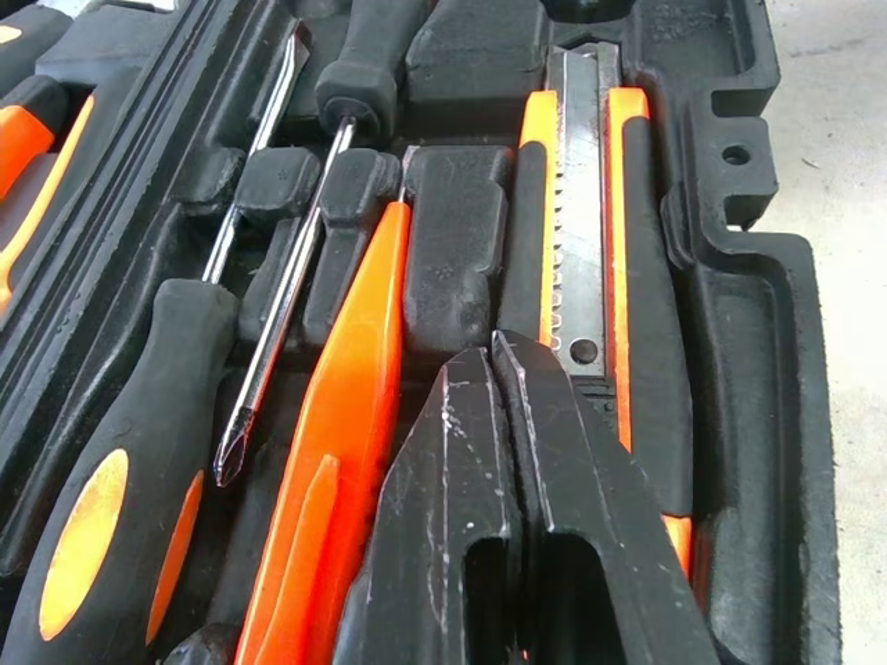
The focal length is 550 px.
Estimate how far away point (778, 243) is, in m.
0.091
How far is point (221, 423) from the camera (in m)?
0.108
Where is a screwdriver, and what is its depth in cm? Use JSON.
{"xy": [106, 564], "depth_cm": 8.6}
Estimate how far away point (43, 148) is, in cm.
16.3
